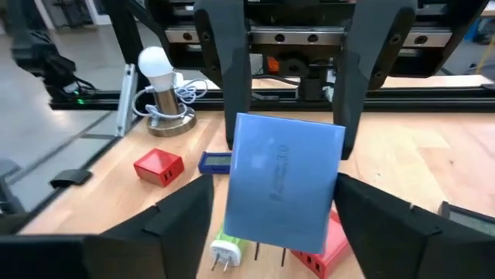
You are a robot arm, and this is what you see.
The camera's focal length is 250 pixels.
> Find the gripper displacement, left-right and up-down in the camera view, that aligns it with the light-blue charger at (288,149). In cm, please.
right by 0.5 / up by 1.8
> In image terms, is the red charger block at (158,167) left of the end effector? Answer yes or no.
yes
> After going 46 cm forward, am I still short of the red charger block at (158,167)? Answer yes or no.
no
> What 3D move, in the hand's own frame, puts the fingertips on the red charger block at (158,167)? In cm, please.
left by 13.7 / down by 10.1 / forward by 22.1
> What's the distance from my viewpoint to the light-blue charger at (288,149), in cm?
9.8
